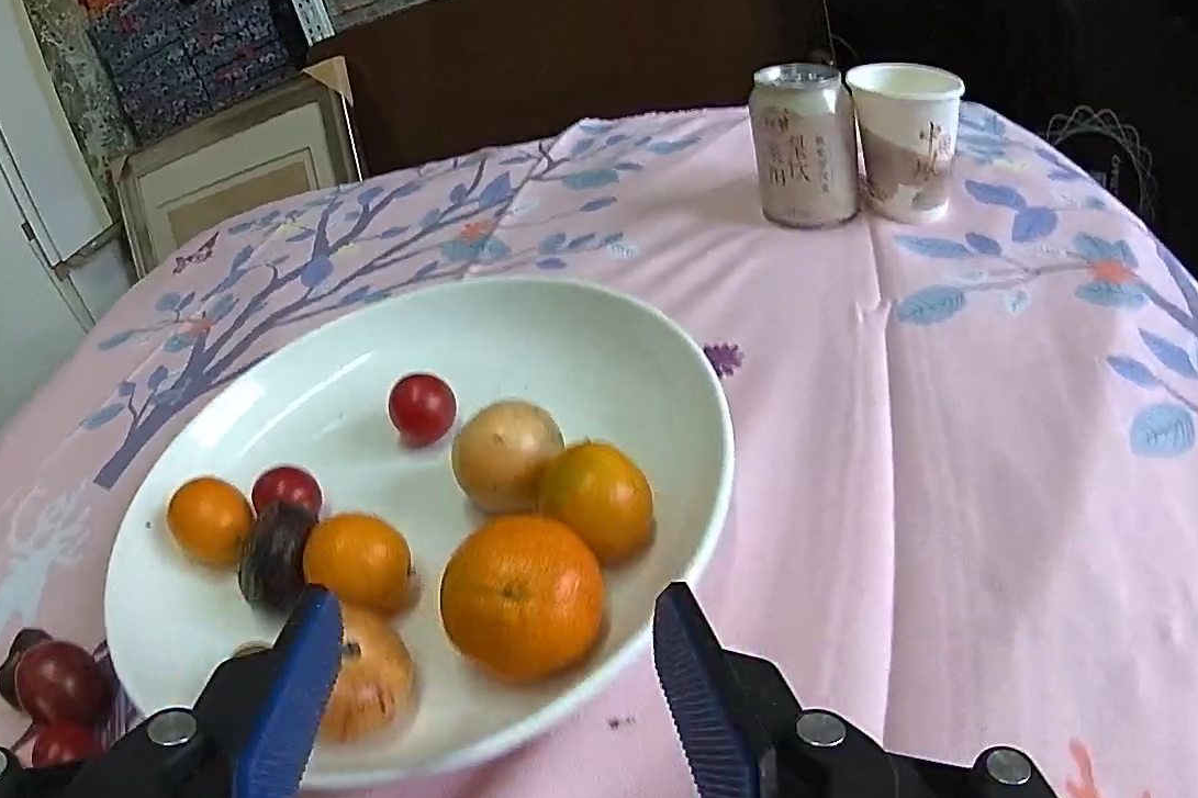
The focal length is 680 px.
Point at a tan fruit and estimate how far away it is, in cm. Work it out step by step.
Location: (505, 453)
Edges: (478, 509), (529, 402)
Size in the image = sqrt((529 - 478)**2 + (509 - 402)**2) = 119 px
True size ~ 4.3 cm
Depth = focal length * true size / size in the image = 680 * 4.3 / 119 = 24.6 cm
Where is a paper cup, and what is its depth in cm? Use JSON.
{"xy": [904, 141], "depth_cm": 30.3}
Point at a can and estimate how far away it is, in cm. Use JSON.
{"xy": [803, 144], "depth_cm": 33.2}
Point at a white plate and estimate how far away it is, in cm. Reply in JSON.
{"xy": [639, 337], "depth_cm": 27.7}
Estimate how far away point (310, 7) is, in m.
1.09
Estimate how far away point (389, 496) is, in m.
0.28
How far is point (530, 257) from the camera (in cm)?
42.6
